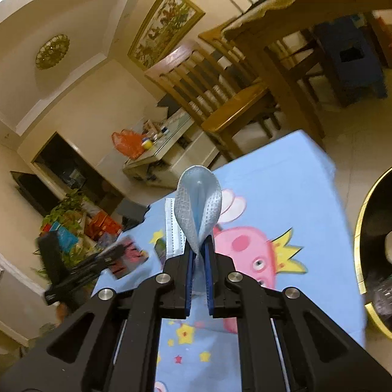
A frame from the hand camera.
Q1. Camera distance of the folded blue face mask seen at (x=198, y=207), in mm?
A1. About 102 mm.

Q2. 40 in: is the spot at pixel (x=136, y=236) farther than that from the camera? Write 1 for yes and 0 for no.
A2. 0

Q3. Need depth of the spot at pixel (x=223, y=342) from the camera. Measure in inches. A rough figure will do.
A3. It's about 6 in away.

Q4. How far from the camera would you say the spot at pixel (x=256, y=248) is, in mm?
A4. Roughly 214 mm from the viewpoint.

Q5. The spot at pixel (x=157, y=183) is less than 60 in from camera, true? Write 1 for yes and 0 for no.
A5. 0

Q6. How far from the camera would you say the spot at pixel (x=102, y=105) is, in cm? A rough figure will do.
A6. About 299 cm.

